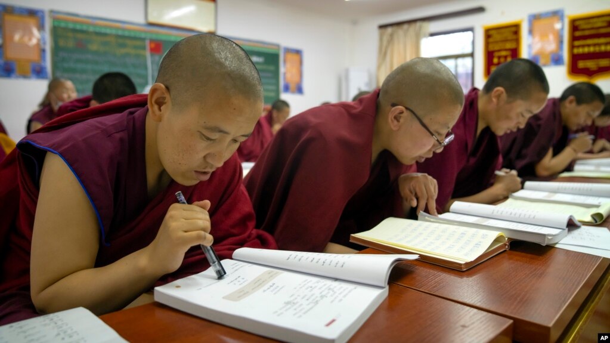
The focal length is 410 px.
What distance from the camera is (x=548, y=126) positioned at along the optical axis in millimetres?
2803

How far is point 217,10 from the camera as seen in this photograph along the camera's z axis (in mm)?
5480

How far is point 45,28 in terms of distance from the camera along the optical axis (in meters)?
4.08

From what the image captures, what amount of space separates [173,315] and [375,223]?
1030 millimetres

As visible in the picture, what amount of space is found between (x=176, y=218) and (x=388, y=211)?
967 mm

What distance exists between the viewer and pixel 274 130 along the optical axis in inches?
203

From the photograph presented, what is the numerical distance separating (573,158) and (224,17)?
447cm

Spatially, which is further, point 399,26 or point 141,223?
point 399,26

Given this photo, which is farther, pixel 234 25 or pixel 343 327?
pixel 234 25

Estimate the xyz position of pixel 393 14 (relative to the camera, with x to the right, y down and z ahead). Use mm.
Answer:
(1467, -2590, 6836)

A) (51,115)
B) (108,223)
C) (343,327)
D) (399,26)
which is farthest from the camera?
(399,26)

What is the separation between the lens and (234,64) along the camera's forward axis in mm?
853

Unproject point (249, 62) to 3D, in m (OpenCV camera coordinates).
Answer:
(-0.12, -0.24, 0.90)

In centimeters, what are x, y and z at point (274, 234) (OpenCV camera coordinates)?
(-9, 19, 125)

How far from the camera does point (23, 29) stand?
3.93 meters

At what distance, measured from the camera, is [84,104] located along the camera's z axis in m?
2.47

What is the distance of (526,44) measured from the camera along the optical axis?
5.50m

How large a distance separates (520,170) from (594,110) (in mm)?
804

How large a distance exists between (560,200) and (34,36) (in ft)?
15.0

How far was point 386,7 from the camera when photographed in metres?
6.52

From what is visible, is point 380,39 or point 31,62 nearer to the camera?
point 31,62

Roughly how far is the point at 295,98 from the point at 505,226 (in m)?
5.63

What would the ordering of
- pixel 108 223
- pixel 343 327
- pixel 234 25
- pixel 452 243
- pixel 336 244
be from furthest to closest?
pixel 234 25, pixel 336 244, pixel 452 243, pixel 108 223, pixel 343 327
